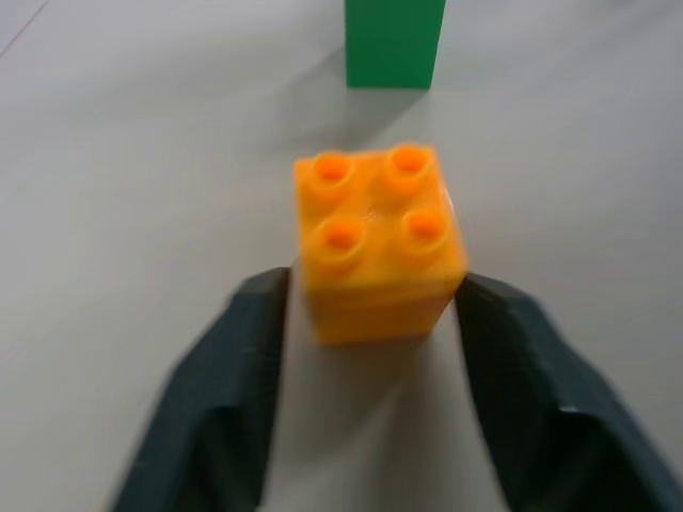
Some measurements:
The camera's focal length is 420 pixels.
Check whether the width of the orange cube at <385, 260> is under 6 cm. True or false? true
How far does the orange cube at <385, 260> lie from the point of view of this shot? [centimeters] 8.3 cm
